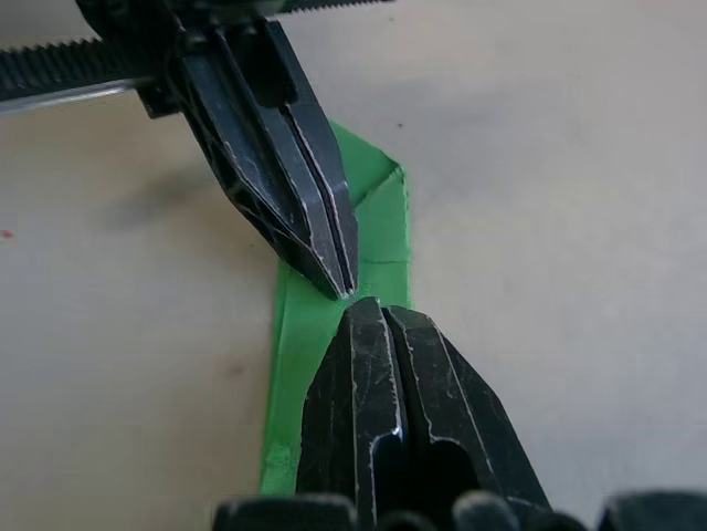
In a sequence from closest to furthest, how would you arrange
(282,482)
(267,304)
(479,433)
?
1. (479,433)
2. (282,482)
3. (267,304)

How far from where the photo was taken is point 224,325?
0.356 feet

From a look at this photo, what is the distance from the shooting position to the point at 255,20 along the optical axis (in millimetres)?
105

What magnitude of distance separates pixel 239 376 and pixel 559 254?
8.7 cm

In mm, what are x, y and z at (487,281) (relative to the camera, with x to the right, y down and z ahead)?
(34, 5, 110)

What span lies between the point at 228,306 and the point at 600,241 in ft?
0.329

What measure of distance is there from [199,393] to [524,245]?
0.293 ft

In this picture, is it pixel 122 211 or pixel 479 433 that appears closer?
pixel 479 433

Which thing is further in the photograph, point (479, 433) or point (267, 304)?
point (267, 304)

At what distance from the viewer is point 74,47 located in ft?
0.316

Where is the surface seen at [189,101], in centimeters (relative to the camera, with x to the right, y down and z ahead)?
(-3.9, -3.8, 10.1)

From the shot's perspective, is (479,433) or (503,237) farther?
(503,237)

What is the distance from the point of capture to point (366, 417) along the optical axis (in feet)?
0.195

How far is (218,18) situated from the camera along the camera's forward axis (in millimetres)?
97

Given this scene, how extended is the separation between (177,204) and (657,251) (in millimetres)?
134

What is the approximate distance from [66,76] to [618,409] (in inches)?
5.56

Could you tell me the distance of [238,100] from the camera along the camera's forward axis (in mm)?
101

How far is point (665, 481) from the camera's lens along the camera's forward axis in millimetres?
86

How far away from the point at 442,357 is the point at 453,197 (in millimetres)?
65

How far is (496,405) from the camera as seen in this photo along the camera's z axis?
6.5 centimetres

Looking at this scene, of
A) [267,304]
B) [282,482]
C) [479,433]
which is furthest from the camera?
[267,304]

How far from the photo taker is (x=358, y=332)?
0.252 ft

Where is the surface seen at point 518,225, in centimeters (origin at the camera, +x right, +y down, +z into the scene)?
(4.5, -1.0, 11.8)
